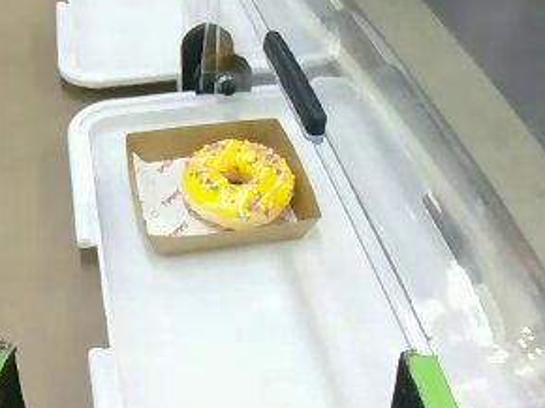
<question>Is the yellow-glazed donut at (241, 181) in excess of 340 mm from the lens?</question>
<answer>yep</answer>
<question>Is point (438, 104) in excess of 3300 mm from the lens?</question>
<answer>nope</answer>
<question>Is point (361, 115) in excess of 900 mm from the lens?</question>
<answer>nope</answer>
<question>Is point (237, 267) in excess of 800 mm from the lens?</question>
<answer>nope</answer>
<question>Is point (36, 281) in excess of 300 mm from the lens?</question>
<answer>yep</answer>
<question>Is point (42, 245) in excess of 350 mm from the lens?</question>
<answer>yep</answer>
